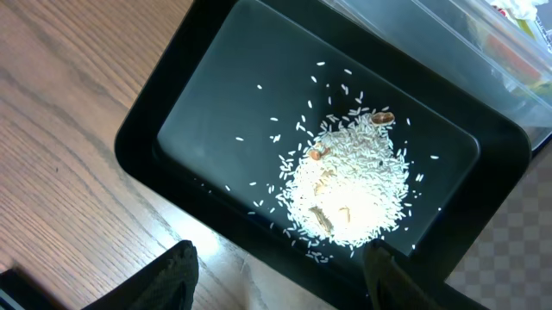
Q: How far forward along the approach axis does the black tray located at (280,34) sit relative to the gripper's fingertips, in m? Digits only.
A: 0.191
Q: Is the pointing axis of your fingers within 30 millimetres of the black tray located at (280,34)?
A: No.
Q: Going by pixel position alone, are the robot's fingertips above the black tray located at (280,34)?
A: No.
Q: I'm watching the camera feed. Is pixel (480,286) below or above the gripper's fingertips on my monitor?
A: Below.
